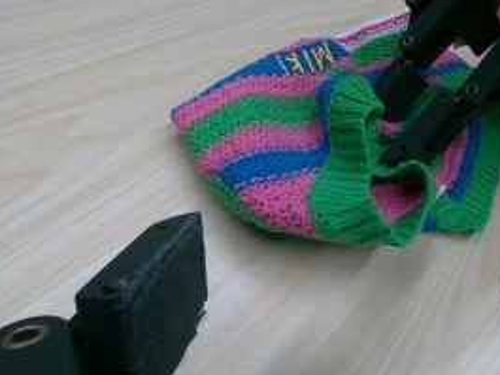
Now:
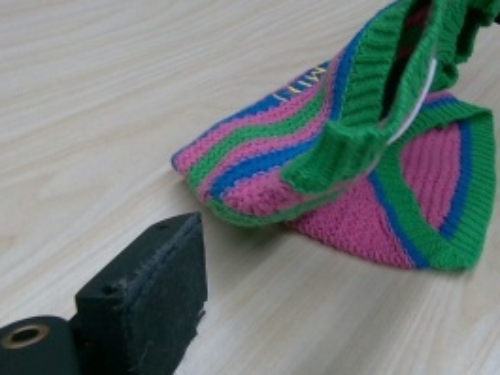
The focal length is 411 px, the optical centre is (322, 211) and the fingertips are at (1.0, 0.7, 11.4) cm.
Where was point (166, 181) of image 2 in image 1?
[166, 132]
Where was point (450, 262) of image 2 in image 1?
[458, 225]
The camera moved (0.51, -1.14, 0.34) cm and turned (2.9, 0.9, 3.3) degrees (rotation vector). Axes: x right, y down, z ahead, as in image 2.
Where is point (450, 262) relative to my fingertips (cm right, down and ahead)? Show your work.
In image 1: (458, 225)
Lens distortion: small
With the camera's turn undone = (458, 225) rotated by (-2.9, -0.9, -3.3) degrees = (452, 238)
Disparity in y = 238 - 262 = -24 px
Pixels from centre = 238 - 211 = 27 px
Depth = (focal length · move down - pixels from centre · move ahead) / disparity = (411 · (-1.14) - 27 · 0.34) / (-24) = (-468.54 - 9.18) / (-24) = -477.72 / (-24) = 19.9 cm
Right of the camera = (x - centre x) · depth / focal length = (450 - 322) · 19.9 / 411 = 6.2 cm
Down from the camera = (y - centre y) · depth / focal length = (262 - 211) · 19.9 / 411 = 2.5 cm
From the fingertips = (right, down, depth) - fingertips = (6.2, 2.5, 19.9) - (1.0, 0.7, 11.4) = (5.2, 1.8, 8.5) cm
Is that point where the fingertips would close? no
